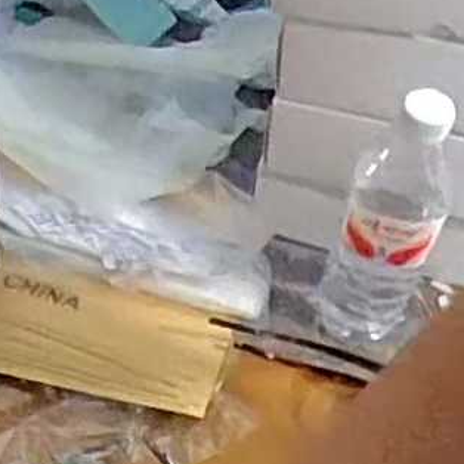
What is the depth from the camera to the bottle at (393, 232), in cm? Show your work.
Edge pixels: (435, 89), (349, 346)
Real size parallel to the image plane ≈ 19.0 cm
Apparent size = √((435 - 349)² + (346 - 89)²) = 271 px
Focal length ≈ 960 px
Depth = focal length × real size / apparent size = 960 × 19.0 / 271 = 67.3 cm
